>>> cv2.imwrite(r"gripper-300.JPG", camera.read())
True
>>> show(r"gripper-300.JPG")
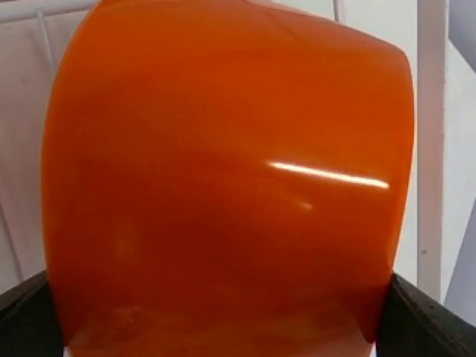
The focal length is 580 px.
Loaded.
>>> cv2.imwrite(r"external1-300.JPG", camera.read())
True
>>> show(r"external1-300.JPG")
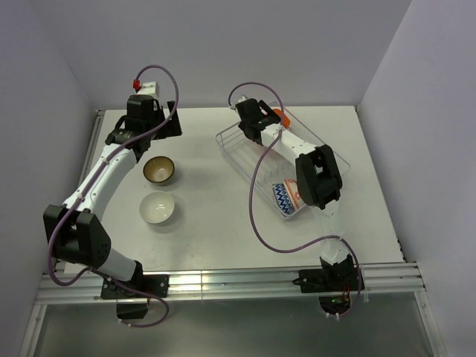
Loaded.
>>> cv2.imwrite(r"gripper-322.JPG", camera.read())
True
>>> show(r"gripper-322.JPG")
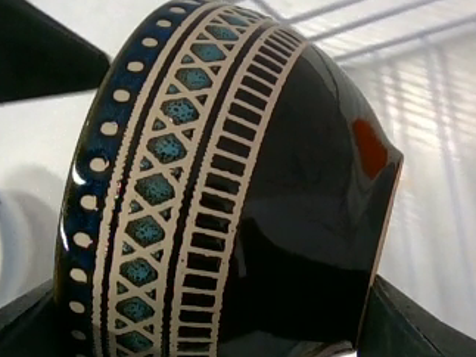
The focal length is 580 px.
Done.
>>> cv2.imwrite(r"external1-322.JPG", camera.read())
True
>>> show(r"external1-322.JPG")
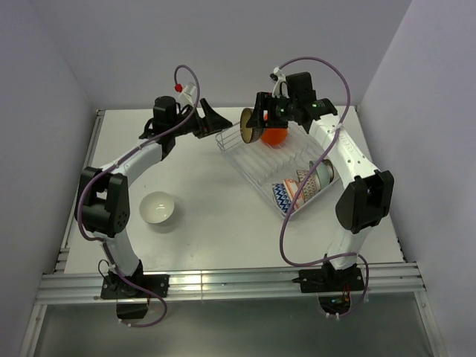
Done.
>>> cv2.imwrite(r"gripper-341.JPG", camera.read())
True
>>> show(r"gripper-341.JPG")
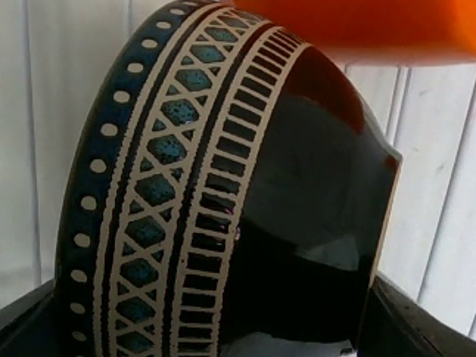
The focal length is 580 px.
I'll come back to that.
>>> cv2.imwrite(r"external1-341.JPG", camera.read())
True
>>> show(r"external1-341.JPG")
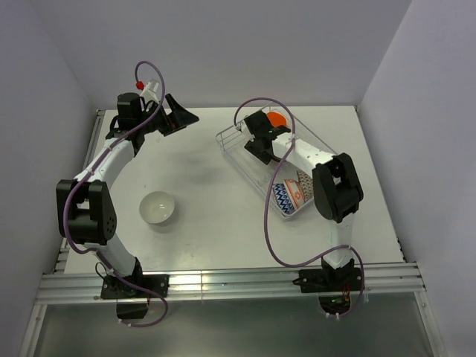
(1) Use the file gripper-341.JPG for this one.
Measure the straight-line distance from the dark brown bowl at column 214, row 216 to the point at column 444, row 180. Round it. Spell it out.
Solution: Twenty-six centimetres
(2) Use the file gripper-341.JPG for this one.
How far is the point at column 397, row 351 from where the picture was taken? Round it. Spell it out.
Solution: Eleven centimetres
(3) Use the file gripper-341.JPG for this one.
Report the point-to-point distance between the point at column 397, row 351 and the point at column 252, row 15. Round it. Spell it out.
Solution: Eight centimetres
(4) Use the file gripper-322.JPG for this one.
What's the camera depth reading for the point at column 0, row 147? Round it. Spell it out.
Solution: Fifty-six centimetres
